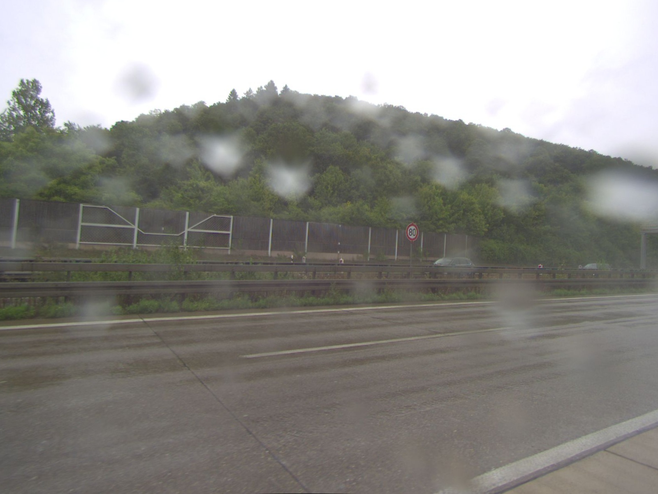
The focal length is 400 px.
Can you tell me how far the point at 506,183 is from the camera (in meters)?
72.2

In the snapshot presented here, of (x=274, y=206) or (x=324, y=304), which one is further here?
(x=274, y=206)

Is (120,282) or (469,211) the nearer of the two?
(120,282)

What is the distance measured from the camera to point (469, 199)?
56155 mm

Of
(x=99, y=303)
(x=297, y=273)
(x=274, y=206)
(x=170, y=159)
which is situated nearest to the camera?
(x=99, y=303)

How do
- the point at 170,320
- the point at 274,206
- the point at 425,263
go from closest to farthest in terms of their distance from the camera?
1. the point at 170,320
2. the point at 425,263
3. the point at 274,206

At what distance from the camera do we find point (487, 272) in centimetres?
2000

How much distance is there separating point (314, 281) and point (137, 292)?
16.3 feet

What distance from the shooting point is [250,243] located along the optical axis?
37652 mm

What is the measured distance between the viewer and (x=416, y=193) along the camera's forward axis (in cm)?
1791

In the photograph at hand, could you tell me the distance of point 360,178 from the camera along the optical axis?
55.3m

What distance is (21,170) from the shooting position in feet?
98.4

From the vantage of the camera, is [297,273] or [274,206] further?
[274,206]

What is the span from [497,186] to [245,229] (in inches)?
2064

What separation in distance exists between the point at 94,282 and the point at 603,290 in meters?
22.5

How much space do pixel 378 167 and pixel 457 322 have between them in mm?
51232

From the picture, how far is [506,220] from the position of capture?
63538 millimetres

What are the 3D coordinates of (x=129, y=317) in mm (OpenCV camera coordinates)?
(-4271, 1450, 8435)

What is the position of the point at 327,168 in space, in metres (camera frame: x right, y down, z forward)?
(-0.23, -10.16, 54.38)

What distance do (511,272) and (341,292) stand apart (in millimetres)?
11483

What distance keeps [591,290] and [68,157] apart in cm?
3686

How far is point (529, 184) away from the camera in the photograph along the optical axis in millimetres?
75686

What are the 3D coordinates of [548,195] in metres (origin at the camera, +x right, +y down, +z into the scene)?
(36.33, -8.23, 69.23)
